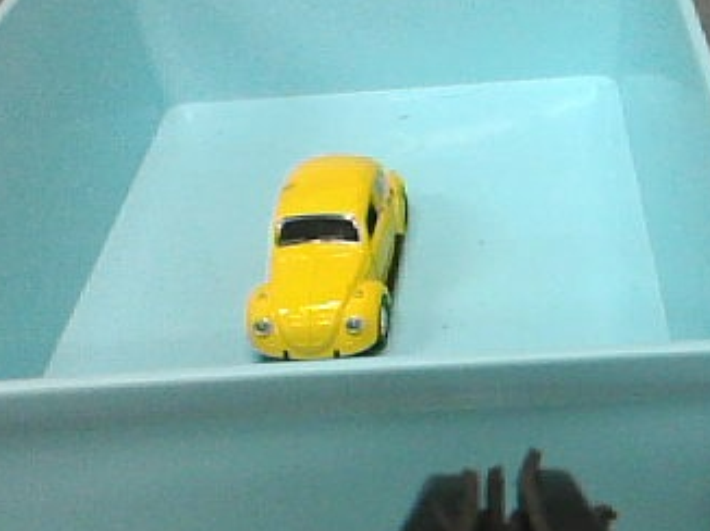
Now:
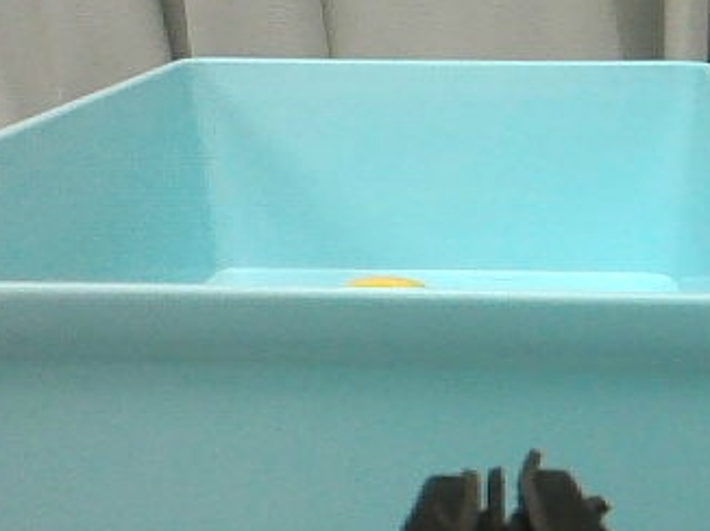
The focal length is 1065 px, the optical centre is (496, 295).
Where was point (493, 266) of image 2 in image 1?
[438, 79]
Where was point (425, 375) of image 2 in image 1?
[367, 421]
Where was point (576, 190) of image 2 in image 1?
out of view
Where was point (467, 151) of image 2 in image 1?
out of view
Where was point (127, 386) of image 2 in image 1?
[116, 447]
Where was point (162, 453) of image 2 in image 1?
[156, 486]
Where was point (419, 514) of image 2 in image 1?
on the gripper
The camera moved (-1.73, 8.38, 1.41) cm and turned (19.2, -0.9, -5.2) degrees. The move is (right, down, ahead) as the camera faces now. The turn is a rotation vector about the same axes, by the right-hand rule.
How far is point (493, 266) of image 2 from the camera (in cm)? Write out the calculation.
Same point in image 1: (438, 79)
Lens distortion: small
Without the rotation = (438, 79) rotated by (-19.2, 0.9, 5.2) degrees = (459, 436)
Shift in y = 436 - 266 = 170 px
Pixels from centre = 436 - 295 = 141 px
Depth = (focal length * move down - pixels from centre * move ahead) / shift = (1065 * 8.38 - 141 * 1.41) / 170 = (8924.7 - 198.81) / 170 = 8725.89 / 170 = 51.3 cm
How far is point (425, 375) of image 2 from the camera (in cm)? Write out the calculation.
Same point in image 1: (367, 421)
Lens distortion: small
Without the rotation = (367, 421) rotated by (-19.2, 0.9, 5.2) degrees = (342, 799)
Shift in y = 799 - 375 = 424 px
Pixels from centre = 799 - 295 = 504 px
Depth = (focal length * move down - pixels from centre * move ahead) / shift = (1065 * 8.38 - 504 * 1.41) / 424 = (8924.7 - 710.64) / 424 = 8214.06 / 424 = 19.4 cm
